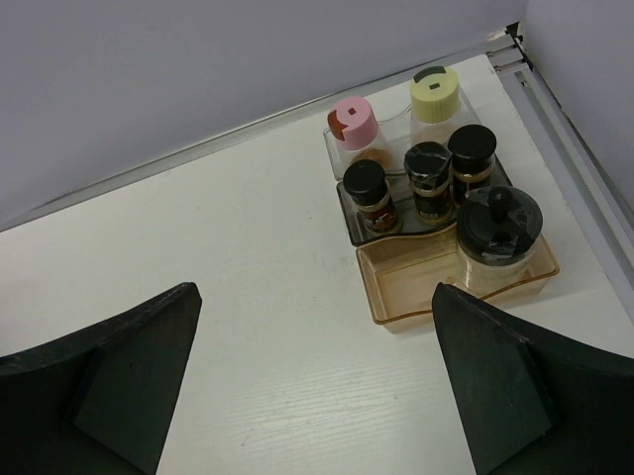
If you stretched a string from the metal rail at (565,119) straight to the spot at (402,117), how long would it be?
19.1 cm.
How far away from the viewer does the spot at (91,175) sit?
67.3 cm.
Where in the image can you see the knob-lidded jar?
(498,226)
